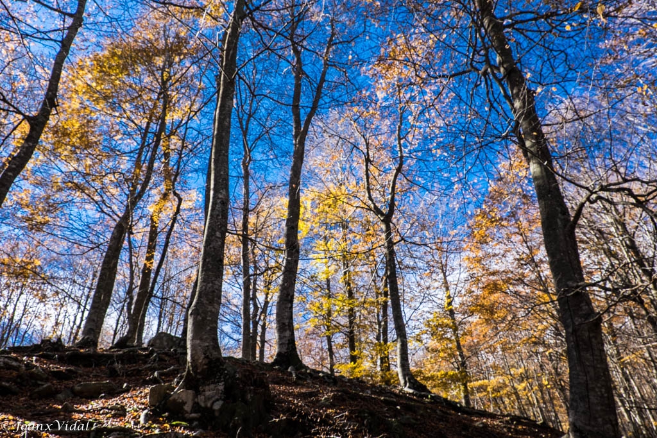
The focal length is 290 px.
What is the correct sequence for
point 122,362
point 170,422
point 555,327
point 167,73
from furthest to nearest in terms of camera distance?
point 167,73 → point 555,327 → point 122,362 → point 170,422

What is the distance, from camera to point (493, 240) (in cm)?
1188

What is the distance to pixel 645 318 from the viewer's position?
18.9ft

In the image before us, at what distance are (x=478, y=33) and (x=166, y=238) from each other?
9.01 meters

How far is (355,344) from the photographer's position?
40.6 feet

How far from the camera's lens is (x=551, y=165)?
391 cm

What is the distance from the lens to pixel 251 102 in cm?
522

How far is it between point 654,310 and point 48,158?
14335 mm

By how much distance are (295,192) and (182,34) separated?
22.9 ft

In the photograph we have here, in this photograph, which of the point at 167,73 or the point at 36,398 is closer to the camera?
the point at 36,398

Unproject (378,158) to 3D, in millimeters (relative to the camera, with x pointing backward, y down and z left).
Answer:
(-10047, -2094, -1730)

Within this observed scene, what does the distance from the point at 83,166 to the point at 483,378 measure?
31.2 m

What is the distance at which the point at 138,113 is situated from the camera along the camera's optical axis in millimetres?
9648

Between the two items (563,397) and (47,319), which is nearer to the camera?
(563,397)

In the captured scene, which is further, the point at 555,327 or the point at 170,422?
the point at 555,327

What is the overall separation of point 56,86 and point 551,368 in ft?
87.2

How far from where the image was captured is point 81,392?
3.89m

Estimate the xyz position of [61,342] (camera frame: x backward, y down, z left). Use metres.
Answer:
(-6.46, 2.74, 5.89)

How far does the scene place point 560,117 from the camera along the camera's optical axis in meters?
3.08

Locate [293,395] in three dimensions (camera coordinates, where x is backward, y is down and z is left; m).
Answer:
(-4.24, 2.57, 0.51)

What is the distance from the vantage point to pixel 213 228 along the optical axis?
153 inches

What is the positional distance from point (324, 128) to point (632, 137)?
620cm

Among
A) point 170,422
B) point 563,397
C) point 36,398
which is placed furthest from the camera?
point 563,397
